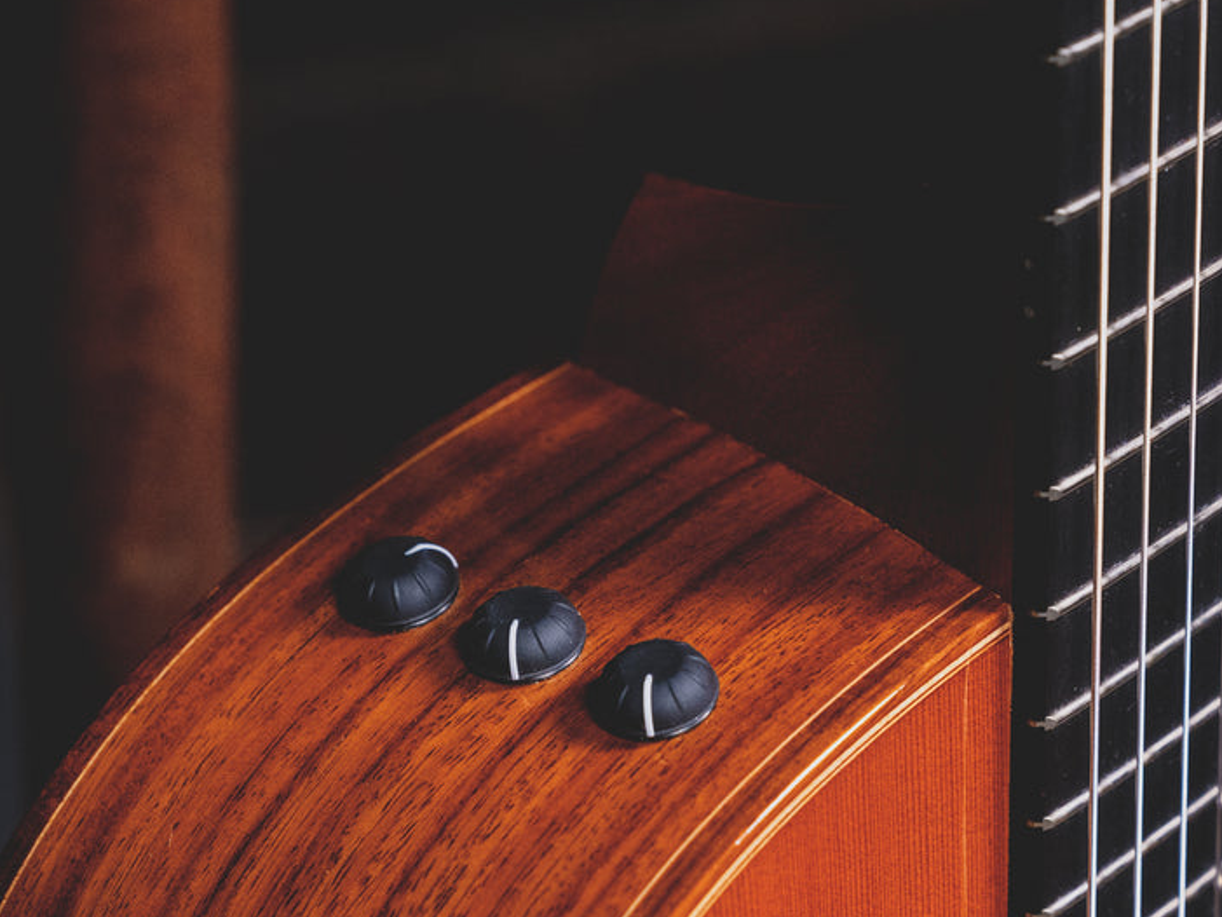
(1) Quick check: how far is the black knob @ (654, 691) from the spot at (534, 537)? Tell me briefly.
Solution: Straight line: 4.6 centimetres.
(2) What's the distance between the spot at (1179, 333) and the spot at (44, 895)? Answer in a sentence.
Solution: My estimate is 18.5 centimetres.
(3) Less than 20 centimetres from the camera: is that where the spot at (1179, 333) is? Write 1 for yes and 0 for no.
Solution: 0
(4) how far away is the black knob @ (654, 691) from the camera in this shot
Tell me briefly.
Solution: 42.0 centimetres from the camera.
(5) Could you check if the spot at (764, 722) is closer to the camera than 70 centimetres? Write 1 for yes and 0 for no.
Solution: 1
